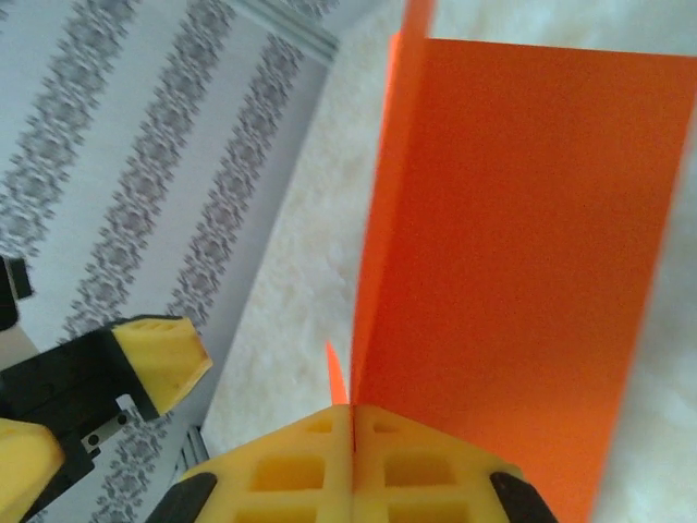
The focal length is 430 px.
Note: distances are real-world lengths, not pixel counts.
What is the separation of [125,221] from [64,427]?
52.1cm

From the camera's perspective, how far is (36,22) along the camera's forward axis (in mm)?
608

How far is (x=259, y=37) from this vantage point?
0.753m

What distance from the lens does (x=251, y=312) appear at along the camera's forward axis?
0.666 metres

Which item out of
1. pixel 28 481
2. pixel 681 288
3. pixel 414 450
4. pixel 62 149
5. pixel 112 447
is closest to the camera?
pixel 414 450

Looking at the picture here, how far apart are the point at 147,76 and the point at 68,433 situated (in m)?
0.622

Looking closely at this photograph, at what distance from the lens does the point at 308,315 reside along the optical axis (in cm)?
48.9

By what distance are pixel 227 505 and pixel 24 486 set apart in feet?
0.438

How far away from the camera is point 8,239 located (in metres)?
0.608

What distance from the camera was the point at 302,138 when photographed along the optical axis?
31.57 inches

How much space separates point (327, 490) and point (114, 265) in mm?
715

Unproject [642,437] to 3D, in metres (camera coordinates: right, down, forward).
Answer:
(0.124, 0.072, 0.179)

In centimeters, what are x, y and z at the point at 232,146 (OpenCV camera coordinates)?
(-20.3, -20.9, 74.6)

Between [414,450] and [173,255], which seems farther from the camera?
[173,255]

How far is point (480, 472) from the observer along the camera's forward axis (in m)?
0.064

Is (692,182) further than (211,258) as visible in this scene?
No

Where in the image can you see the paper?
(523, 240)

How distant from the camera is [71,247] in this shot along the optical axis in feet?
2.116
